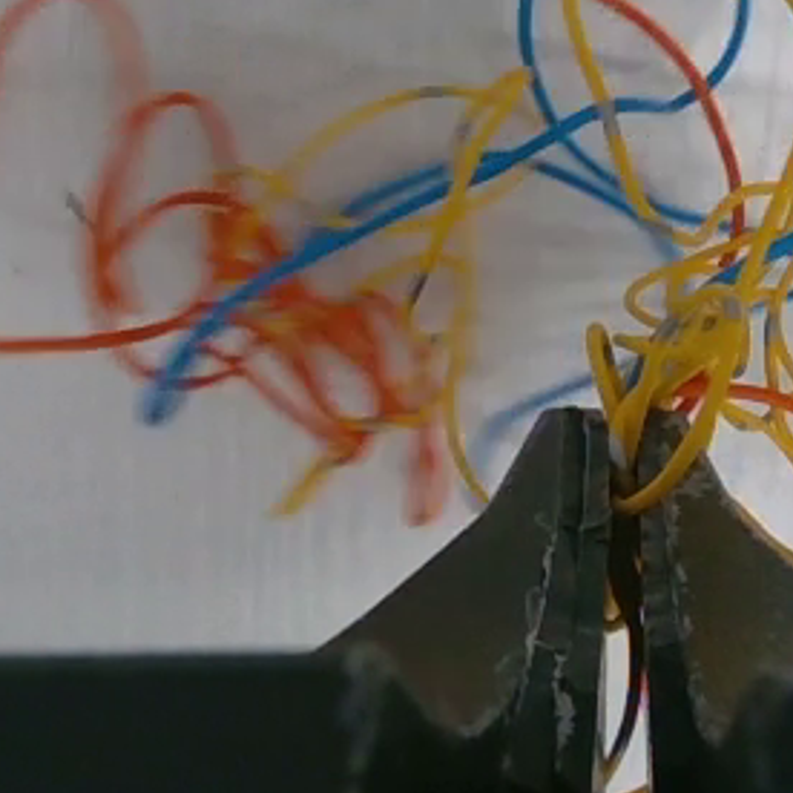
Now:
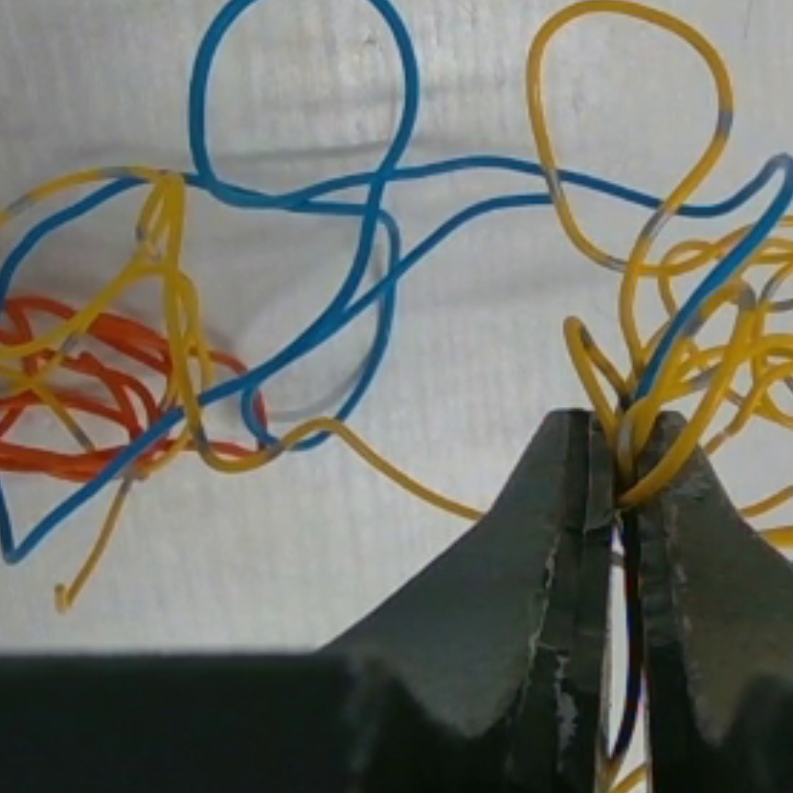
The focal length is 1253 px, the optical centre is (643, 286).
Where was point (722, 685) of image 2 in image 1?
on the gripper
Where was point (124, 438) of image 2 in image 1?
hidden
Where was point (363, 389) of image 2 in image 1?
hidden
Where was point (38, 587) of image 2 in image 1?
hidden
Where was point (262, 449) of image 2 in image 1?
hidden
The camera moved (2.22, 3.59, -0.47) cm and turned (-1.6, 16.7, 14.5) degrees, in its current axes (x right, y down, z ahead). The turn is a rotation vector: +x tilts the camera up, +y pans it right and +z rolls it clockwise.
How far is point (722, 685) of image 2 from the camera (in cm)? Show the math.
Same point in image 1: it moves with the camera, so can't triangulate
Estimated depth ≈ 7.0 cm
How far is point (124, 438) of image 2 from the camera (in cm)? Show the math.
Same point in image 1: hidden, so can't triangulate
Estimated depth ≈ 20.6 cm
